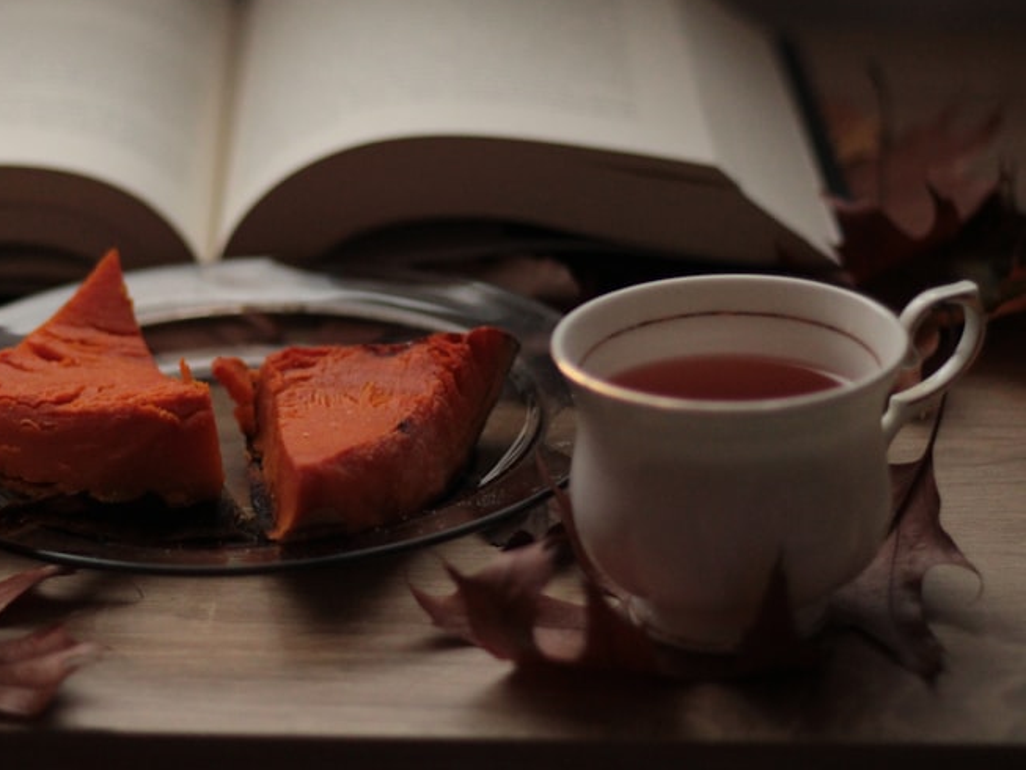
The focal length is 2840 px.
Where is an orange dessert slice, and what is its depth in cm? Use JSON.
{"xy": [365, 426], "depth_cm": 67.6}
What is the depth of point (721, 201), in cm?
79.8
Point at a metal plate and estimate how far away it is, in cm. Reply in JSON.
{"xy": [250, 335], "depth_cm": 78.1}
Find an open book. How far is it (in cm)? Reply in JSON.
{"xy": [194, 112], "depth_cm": 89.3}
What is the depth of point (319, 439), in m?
0.672
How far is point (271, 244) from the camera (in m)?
0.825
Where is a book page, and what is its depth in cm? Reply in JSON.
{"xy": [462, 47], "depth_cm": 86.7}
